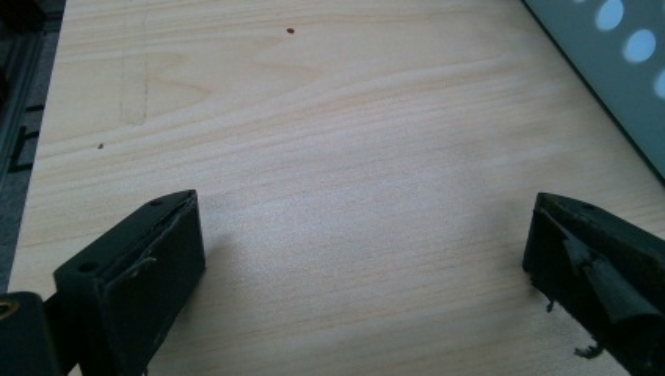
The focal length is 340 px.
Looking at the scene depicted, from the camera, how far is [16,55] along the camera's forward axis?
990 millimetres

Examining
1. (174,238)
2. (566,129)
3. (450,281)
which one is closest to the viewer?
(174,238)

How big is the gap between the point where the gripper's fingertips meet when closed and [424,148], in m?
0.030

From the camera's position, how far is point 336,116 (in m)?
0.121

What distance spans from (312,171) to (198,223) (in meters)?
0.041

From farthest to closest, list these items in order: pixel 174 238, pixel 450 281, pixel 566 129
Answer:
pixel 566 129
pixel 450 281
pixel 174 238

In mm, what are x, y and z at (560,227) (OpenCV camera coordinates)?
(51, 9, 75)

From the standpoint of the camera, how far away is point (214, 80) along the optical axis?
0.129 meters

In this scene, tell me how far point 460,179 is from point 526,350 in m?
0.051

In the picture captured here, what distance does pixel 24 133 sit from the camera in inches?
34.28

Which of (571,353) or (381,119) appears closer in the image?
(571,353)

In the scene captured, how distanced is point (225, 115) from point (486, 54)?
104 mm

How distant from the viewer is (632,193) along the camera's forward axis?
0.352ft

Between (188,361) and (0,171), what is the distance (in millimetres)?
1070

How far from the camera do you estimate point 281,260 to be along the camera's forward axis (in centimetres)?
9.8

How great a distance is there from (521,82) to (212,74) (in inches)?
4.63

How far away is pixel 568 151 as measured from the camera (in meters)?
0.114

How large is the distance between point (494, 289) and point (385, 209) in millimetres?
38

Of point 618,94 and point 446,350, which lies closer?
point 446,350

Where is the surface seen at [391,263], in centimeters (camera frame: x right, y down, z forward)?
(1.7, 2.2, 9.8)

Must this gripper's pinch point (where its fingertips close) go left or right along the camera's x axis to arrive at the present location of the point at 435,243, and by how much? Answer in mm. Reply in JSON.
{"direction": "right", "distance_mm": 21}

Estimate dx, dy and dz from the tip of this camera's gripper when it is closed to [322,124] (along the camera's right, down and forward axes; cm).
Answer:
(-1.3, -3.0, 0.6)

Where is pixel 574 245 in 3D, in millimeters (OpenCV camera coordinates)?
(51, 12, 71)

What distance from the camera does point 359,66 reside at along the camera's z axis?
0.132 metres

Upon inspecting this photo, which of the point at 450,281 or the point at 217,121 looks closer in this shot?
the point at 450,281

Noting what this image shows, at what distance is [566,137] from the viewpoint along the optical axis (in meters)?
0.117

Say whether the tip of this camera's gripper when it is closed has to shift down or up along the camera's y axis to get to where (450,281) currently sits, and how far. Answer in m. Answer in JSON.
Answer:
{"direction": "down", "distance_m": 0.019}
